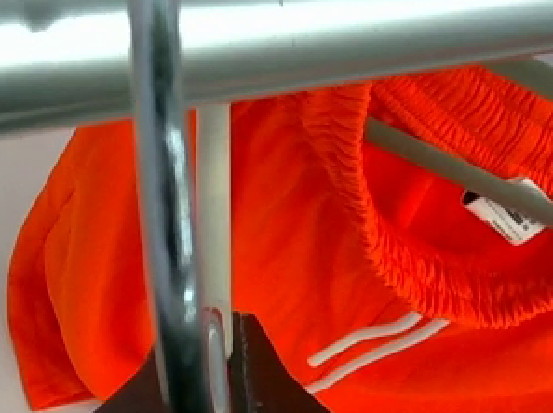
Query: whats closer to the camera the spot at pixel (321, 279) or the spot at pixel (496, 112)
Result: The spot at pixel (496, 112).
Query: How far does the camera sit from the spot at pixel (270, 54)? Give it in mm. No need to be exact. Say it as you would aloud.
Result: Ninety-eight millimetres.
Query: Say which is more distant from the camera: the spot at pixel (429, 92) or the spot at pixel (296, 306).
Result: The spot at pixel (296, 306).
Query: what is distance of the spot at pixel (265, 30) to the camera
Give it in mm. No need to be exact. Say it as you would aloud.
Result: Ninety-seven millimetres.
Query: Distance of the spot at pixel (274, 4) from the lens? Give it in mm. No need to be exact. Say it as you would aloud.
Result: Ninety-nine millimetres.
